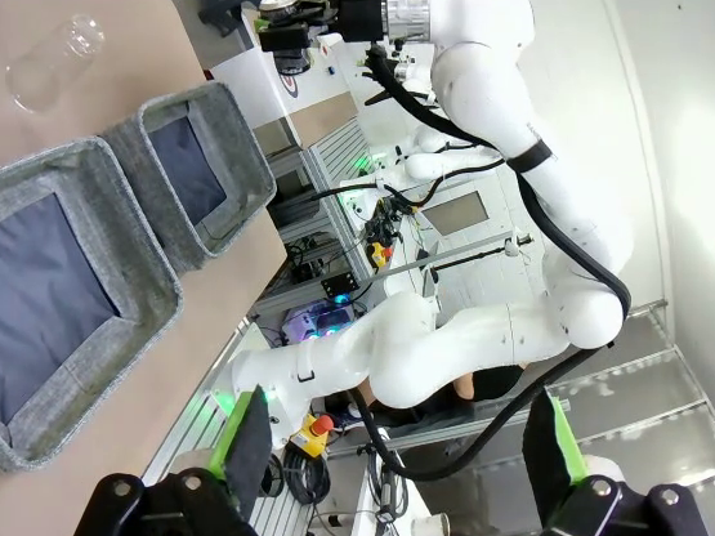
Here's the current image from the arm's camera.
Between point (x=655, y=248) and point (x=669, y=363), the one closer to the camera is point (x=669, y=363).
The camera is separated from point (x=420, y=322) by 80.1 cm.
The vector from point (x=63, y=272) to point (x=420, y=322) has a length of 56.8 cm.
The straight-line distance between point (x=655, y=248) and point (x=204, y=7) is 393.3 cm.
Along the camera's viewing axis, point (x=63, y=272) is 43.6 cm out.
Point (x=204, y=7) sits 273.0 cm from the camera.
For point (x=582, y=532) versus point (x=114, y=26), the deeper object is point (x=114, y=26).
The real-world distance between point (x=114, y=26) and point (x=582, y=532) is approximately 80.5 cm.
